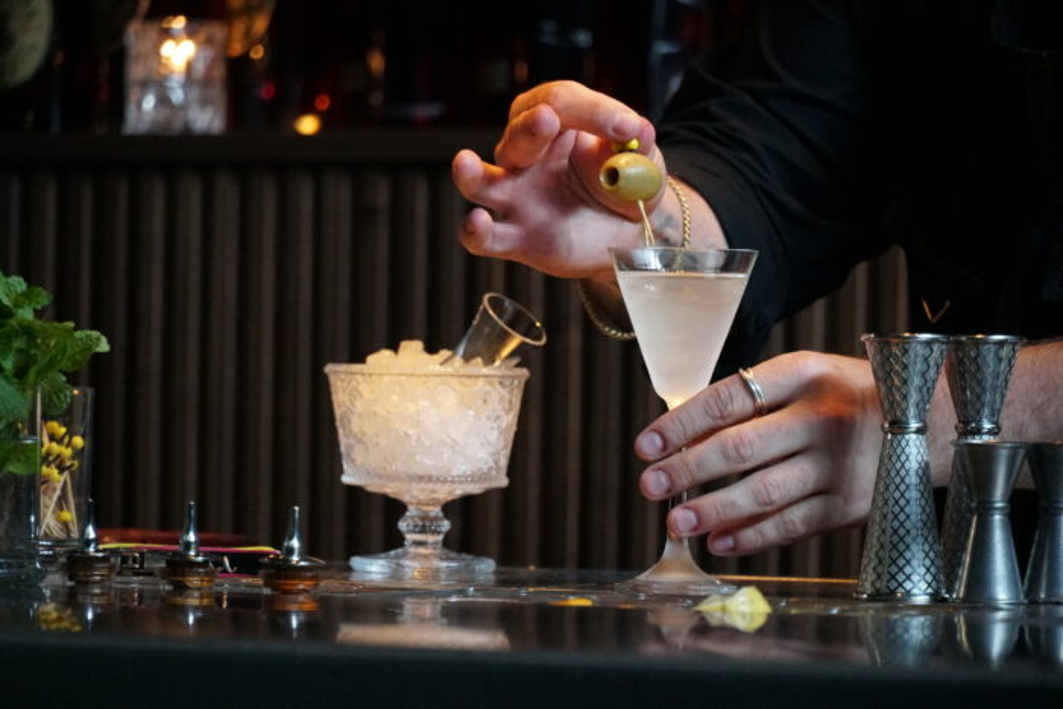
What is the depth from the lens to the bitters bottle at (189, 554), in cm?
295.0
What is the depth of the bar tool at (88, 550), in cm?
286.5
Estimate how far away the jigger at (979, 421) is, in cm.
284.0
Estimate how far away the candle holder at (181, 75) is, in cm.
432.0
